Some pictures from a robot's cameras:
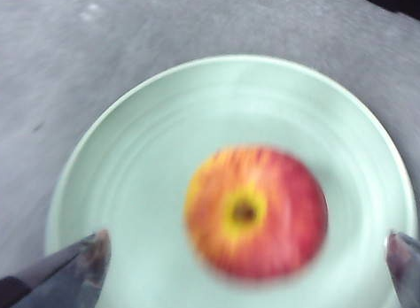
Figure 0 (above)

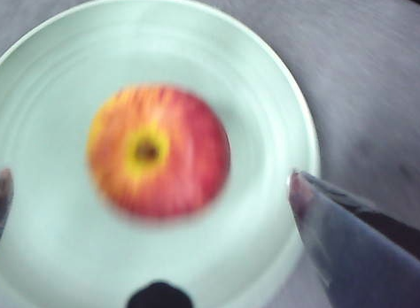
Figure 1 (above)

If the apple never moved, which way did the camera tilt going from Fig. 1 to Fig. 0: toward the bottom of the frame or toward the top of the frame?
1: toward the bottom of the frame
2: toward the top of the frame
2
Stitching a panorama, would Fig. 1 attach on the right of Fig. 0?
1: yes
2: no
1
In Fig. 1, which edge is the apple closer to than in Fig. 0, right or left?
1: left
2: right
1
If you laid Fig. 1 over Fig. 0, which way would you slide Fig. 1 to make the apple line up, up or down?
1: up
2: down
2
